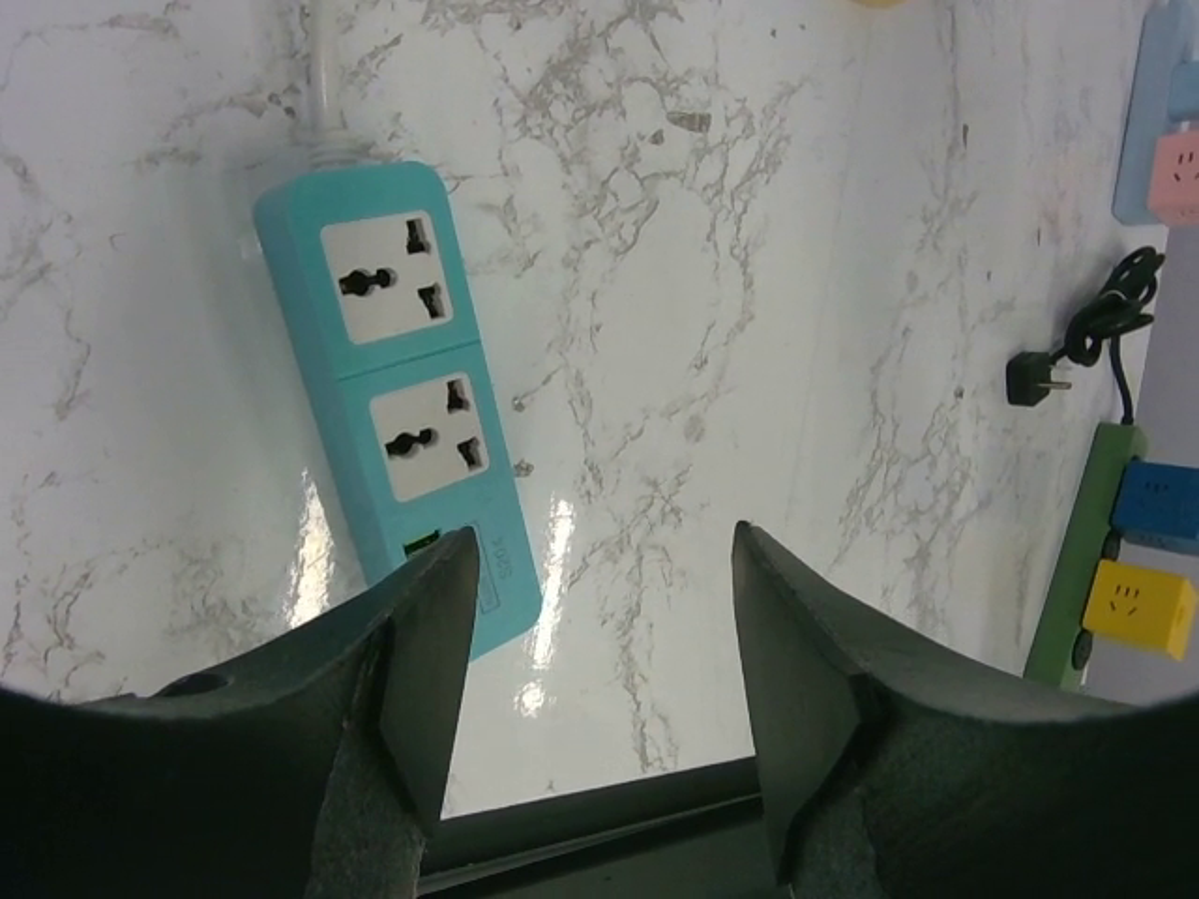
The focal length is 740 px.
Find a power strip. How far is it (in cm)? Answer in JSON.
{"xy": [360, 242], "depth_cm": 20.7}
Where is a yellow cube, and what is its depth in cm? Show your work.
Location: (1143, 607)
Edges: (1131, 645), (1152, 569)
Size in the image = sqrt((1152 - 1131)^2 + (645 - 569)^2) = 79 px
Real size ≈ 6.3 cm
Depth = focal length * real size / size in the image = 740 * 6.3 / 79 = 59.0 cm
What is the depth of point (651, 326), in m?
0.317
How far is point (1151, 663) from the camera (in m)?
0.733
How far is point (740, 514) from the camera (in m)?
0.368
